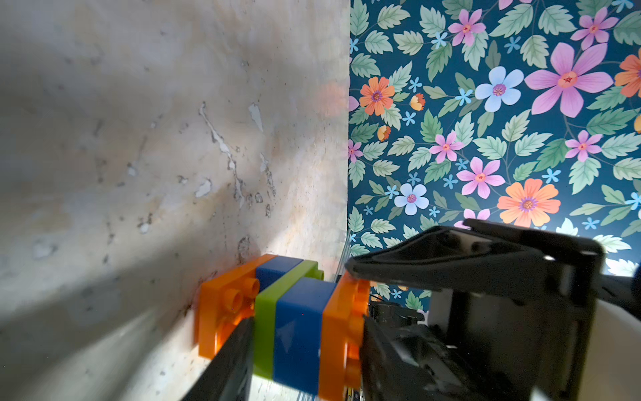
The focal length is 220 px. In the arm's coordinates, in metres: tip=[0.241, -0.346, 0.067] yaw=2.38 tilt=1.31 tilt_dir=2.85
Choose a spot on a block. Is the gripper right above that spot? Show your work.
Block: at (295, 312)
Spot straight below the gripper: (309, 328)
Offset right in the picture ≈ -0.010 m
Offset up in the picture ≈ 0.011 m
Picture right, in the arm's axes = (cos(yaw), sin(yaw)) = (cos(2.38), sin(2.38)) = (-0.724, 0.690)
Picture up, in the arm's axes = (-sin(yaw), cos(yaw)) = (-0.690, -0.724)
Move = offset right × picture right + offset up × picture up = -0.010 × (-0.724, 0.690) + 0.011 × (-0.690, -0.724) = (0.000, -0.015) m
Goal = tip + move = (0.241, -0.346) + (0.000, -0.015) = (0.241, -0.361) m
Length of the move = √(0.000² + (-0.015)²) = 0.015 m
Lined up (within 0.02 m)? 0.015 < 0.02, so yes
